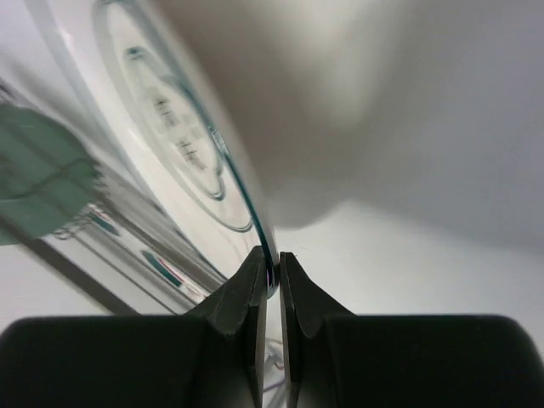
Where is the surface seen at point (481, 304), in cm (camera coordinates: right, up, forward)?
(10.5, -5.0, 17.1)

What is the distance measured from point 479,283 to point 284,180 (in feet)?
0.367

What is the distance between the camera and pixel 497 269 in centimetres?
14.5

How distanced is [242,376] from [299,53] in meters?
0.107

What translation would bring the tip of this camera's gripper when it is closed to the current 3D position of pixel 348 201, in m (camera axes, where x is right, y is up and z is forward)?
(0.038, 0.025, 0.022)

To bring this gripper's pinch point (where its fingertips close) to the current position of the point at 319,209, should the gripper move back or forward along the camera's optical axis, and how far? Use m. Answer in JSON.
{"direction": "forward", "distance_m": 0.045}

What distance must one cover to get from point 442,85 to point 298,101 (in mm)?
58

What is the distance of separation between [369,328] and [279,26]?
11.6 centimetres

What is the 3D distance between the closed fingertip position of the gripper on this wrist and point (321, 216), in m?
0.059

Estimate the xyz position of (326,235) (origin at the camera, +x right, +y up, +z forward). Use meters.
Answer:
(0.030, -0.017, 0.210)

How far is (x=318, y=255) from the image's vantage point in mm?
242

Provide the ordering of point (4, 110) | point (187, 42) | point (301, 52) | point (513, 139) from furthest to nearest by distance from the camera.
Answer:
point (4, 110) > point (187, 42) > point (301, 52) > point (513, 139)

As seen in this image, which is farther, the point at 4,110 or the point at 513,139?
the point at 4,110

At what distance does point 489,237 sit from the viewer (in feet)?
0.438

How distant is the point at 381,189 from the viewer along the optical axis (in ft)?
0.488

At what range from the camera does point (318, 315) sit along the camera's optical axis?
76mm

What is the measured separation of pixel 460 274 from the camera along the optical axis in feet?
0.533

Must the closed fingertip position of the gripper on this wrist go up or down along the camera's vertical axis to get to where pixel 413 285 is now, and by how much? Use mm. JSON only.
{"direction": "down", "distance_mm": 23}

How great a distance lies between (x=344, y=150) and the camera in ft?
0.477

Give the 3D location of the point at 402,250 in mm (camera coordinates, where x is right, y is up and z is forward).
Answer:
(65, -22, 174)

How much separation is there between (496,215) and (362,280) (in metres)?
0.117

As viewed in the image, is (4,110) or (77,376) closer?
(77,376)

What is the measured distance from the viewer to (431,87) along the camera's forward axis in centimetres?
10.4

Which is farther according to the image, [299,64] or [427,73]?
[299,64]

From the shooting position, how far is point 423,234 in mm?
155

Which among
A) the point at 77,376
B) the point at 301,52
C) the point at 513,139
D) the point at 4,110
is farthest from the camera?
the point at 4,110

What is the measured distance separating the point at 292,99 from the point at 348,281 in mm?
150
